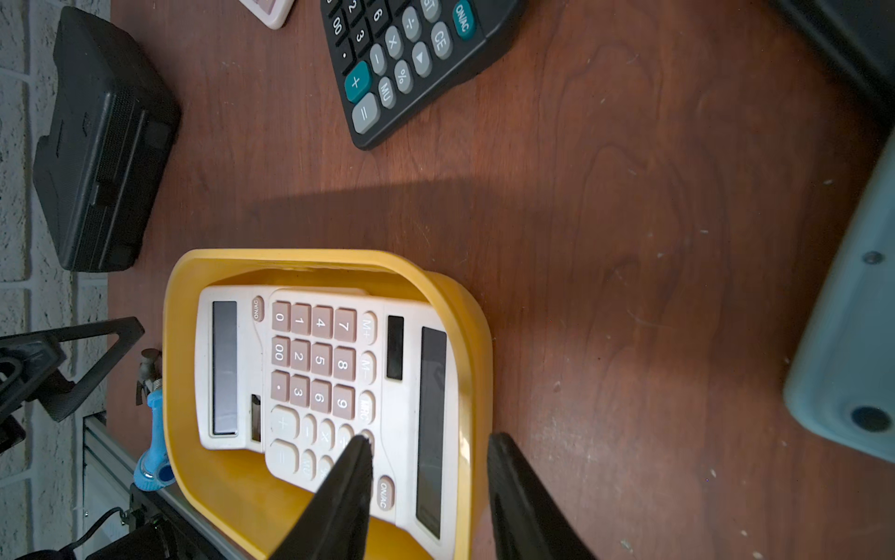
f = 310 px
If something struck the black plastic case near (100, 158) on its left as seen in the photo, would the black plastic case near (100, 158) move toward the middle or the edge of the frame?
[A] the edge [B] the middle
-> B
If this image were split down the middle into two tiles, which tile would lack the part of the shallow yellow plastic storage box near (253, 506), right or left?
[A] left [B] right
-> B
